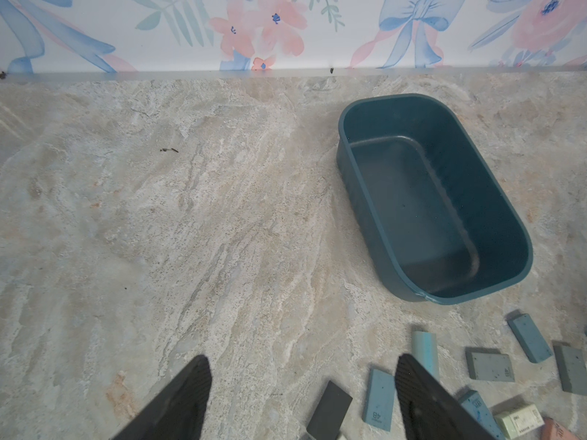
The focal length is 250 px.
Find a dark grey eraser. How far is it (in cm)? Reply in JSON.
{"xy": [568, 355], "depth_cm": 27.7}
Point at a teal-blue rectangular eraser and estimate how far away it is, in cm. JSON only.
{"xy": [382, 384], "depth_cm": 24.2}
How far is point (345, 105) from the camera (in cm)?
39.8
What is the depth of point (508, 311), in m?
0.297
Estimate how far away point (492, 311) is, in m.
0.294
